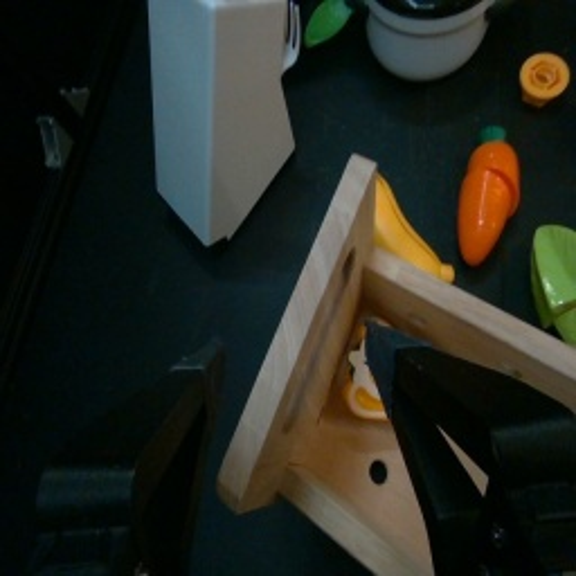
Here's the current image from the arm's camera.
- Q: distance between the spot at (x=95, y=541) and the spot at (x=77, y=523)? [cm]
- Around 0.4 cm.
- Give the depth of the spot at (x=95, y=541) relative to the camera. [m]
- Around 0.068 m.
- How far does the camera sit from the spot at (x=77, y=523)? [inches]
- Around 2.7 in.
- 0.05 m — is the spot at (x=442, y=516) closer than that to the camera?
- No.
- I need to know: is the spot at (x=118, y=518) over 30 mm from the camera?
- Yes.
